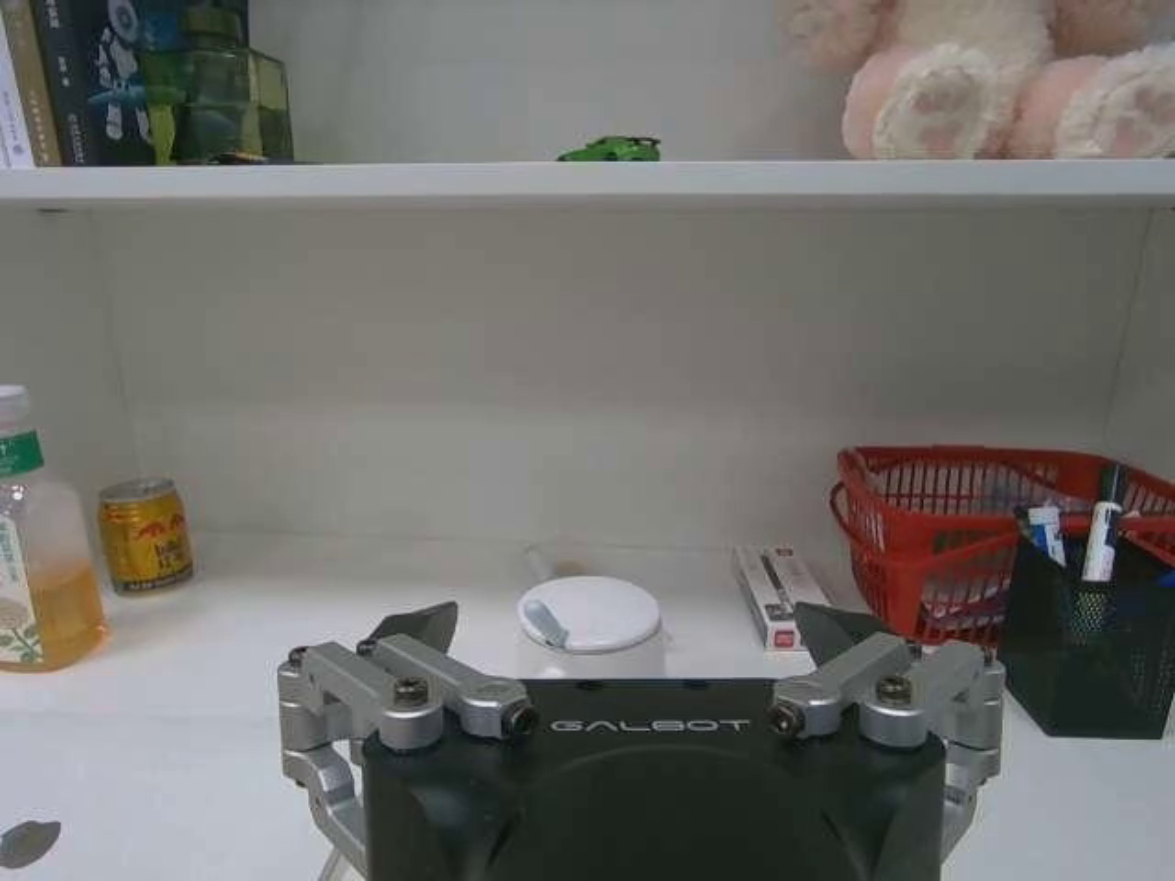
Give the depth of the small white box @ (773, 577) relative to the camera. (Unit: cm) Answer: 62.4
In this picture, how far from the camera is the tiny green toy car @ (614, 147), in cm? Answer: 48.6
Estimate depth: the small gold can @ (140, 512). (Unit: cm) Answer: 61.7
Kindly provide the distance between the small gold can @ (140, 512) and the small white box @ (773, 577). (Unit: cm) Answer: 54.7
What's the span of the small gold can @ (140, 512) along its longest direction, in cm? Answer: 9.7
